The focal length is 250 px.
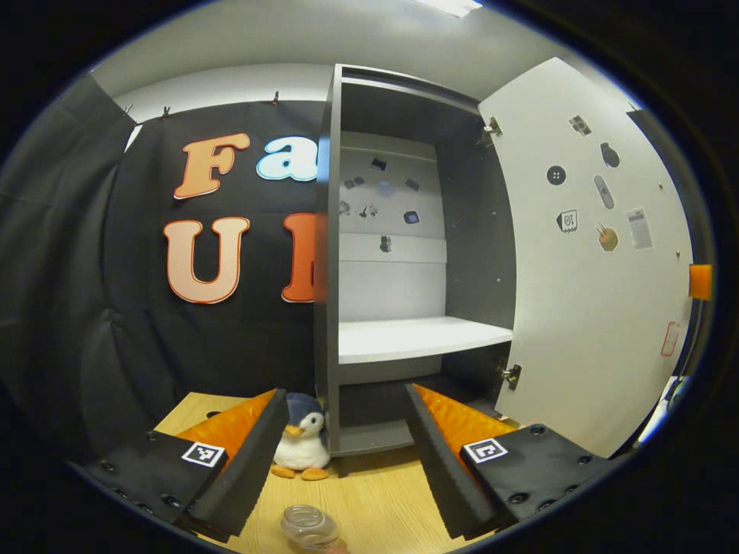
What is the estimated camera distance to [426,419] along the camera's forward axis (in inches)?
3.93

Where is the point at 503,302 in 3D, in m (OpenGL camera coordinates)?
(0.272, -0.055, -0.443)

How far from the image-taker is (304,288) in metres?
0.674

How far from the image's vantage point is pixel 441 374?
61.5 cm

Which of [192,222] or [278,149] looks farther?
[278,149]

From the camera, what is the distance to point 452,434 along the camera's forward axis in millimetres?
84

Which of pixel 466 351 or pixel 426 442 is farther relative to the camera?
pixel 466 351

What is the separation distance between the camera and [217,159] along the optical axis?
65.2 cm

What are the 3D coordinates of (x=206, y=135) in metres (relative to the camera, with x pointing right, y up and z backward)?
(-0.605, 0.635, -0.642)

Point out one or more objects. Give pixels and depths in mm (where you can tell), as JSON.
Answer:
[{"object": "grey cabinet", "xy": [416, 231], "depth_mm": 632}, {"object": "wooden table", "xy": [381, 492]}, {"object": "plush penguin", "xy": [304, 439], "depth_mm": 333}]

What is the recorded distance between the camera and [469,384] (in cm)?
51.1

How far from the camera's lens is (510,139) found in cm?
36.5

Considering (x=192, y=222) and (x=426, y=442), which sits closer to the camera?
(x=426, y=442)

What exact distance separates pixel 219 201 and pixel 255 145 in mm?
277

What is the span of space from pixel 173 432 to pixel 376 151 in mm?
1042

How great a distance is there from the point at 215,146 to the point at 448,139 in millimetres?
801

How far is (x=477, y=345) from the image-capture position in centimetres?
36.1

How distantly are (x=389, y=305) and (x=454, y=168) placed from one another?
458mm
